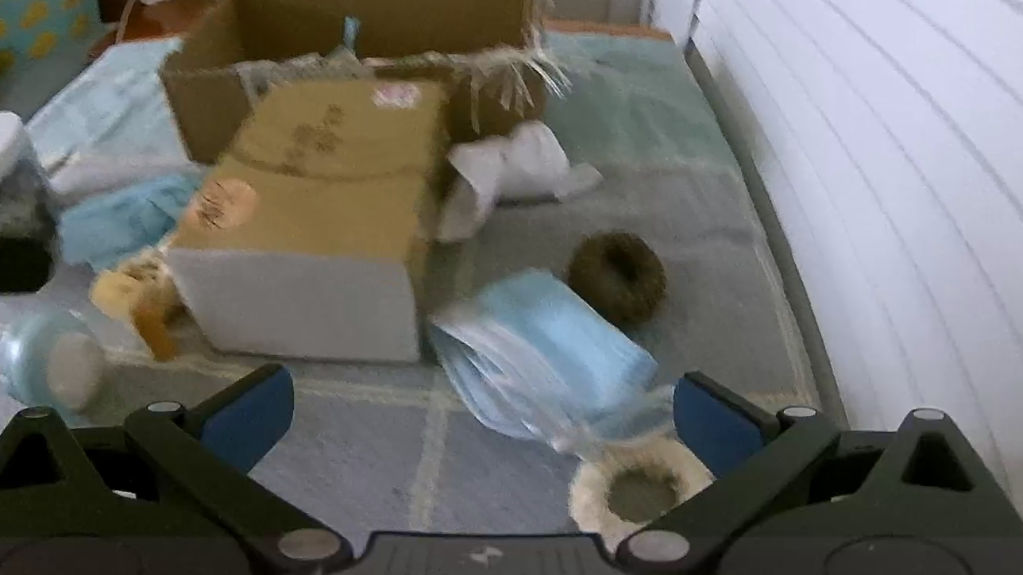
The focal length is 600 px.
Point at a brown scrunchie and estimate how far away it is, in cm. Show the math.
Position in the image: (614, 274)
Endpoints: (582, 243), (656, 309)
Span in the image = sqrt((656 - 582)^2 + (309 - 243)^2) = 99 px
Physical span ≈ 4.1 cm
Distance from the camera = focal length * physical span / span in the image = 600 * 4.1 / 99 = 24.8 cm
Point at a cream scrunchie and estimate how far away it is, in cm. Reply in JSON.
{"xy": [666, 461], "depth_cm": 17.9}
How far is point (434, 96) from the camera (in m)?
0.275
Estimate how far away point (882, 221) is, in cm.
20.1
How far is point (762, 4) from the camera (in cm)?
33.4
